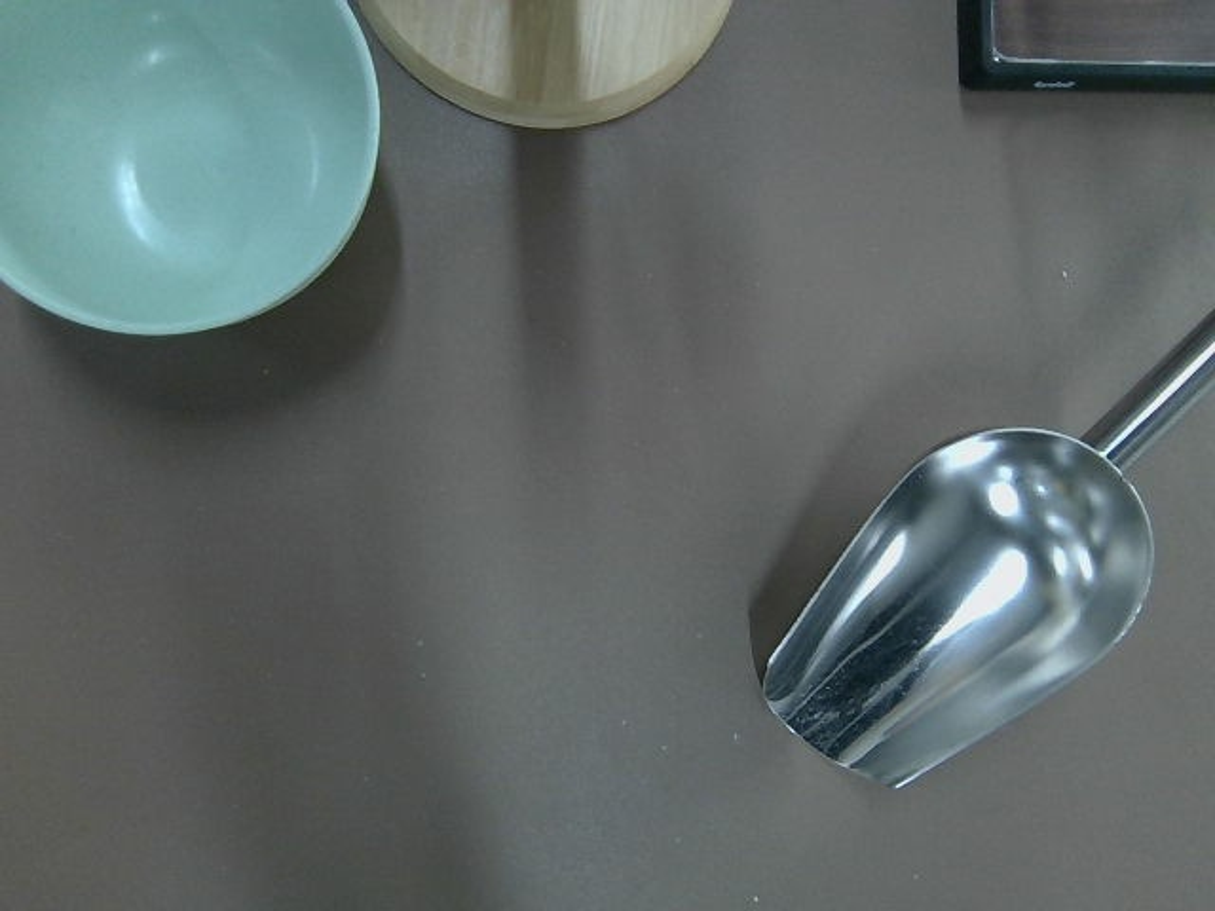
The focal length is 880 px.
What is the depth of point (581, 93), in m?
0.324
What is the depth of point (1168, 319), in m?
0.356
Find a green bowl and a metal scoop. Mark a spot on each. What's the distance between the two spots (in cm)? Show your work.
Green bowl: at (171, 150), depth: about 31.3 cm
Metal scoop: at (971, 606), depth: about 32.7 cm
Offset across the image: about 33.5 cm
Depth offset = 32.7 - 31.3 = 1.4 cm
Total distance = sqrt(offset across the image^2 + depth offset^2) = sqrt(33.5^2 + 1.4^2) = 33.5 cm
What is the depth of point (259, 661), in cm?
32.5
